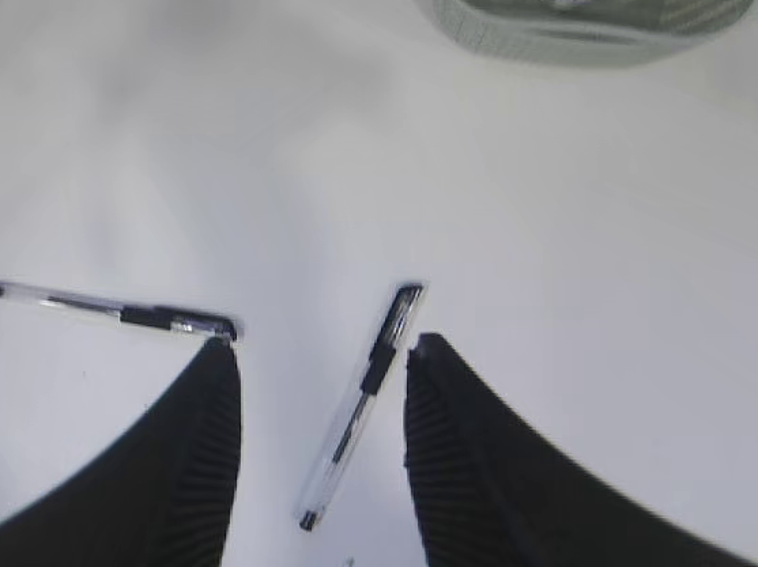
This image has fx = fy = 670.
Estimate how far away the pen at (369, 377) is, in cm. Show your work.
True span ≈ 14.9 cm
Edge pixels: (301, 528), (412, 283)
Apparent span = √((412 − 301)² + (528 − 283)²) = 269 px
Distance = focal length × true span / apparent span = 670 × 14.9 / 269 = 37.1 cm
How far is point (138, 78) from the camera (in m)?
0.41
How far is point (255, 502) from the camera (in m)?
0.38
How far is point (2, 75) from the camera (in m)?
0.42
